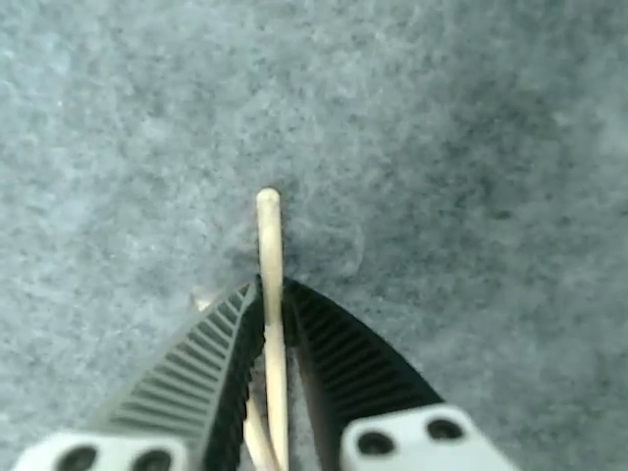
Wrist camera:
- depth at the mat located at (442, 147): 11.2 centimetres
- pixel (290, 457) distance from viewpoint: 15.0 centimetres
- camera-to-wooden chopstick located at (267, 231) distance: 11.6 centimetres
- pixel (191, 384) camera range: 8.7 centimetres
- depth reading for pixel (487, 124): 11.0 centimetres
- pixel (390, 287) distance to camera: 12.6 centimetres
